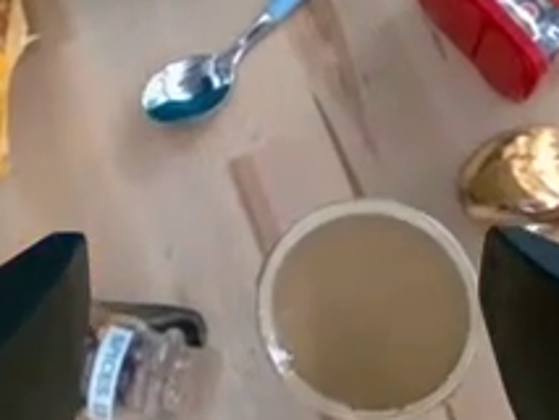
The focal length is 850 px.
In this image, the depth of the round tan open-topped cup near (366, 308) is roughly 23 cm.
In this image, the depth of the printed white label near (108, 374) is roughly 30 cm.
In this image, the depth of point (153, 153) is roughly 36 cm.
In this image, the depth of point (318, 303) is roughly 23 cm.
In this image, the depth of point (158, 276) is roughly 35 cm.
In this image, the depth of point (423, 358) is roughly 23 cm.
